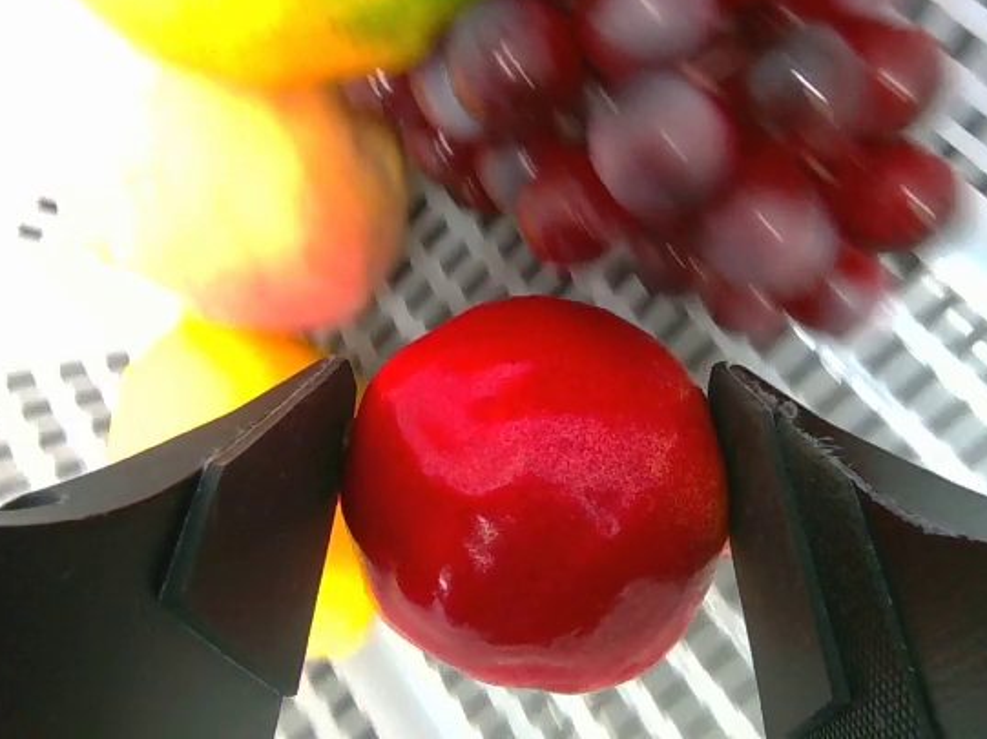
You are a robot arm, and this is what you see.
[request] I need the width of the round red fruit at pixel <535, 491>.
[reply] ~6.2 centimeters.
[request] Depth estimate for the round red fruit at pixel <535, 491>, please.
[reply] ~9.9 centimeters.
